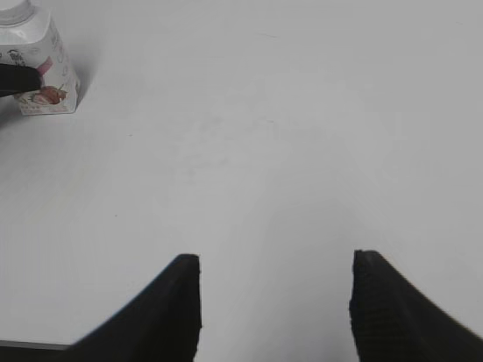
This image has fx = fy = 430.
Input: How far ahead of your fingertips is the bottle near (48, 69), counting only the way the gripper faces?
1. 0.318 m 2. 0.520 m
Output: 1
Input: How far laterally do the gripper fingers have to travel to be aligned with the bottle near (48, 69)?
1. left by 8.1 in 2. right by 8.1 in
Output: 1
